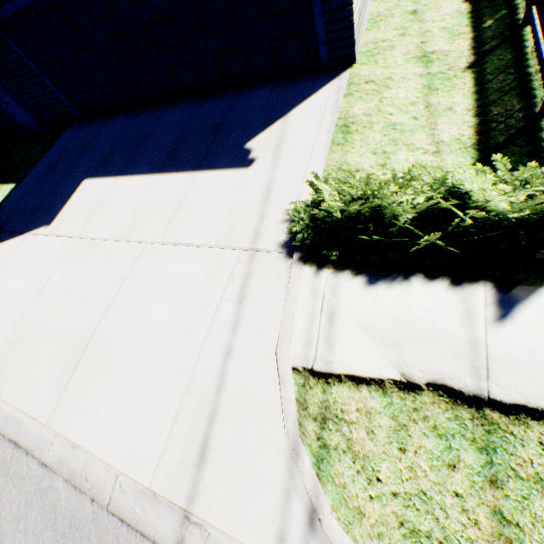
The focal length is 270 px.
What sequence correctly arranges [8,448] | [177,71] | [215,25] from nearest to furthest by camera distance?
[8,448]
[215,25]
[177,71]

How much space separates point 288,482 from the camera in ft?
8.95

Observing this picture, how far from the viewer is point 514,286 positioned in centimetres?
287

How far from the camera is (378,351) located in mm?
2988

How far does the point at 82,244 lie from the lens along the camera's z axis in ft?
19.7

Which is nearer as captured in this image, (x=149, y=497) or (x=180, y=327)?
(x=149, y=497)

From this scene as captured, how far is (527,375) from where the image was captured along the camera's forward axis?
8.18ft

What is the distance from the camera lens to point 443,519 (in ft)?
7.30

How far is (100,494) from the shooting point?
326 cm

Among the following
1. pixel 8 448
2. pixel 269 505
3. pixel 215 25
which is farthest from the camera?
pixel 215 25

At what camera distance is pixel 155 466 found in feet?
10.5

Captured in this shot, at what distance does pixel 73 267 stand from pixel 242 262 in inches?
153

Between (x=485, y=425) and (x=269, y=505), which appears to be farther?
(x=269, y=505)

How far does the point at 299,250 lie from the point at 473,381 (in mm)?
2469

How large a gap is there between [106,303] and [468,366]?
5.29 meters

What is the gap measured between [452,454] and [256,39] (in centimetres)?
807

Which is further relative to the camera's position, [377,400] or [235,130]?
[235,130]

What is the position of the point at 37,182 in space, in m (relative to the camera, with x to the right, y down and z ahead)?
(-7.27, -2.78, 8.45)

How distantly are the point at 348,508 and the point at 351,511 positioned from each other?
32 mm

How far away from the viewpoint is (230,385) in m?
3.37

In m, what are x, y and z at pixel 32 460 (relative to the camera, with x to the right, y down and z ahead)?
(-3.33, 2.62, 3.78)

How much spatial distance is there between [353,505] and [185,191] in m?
5.63

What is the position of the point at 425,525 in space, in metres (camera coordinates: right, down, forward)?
(1.26, 2.09, 2.24)
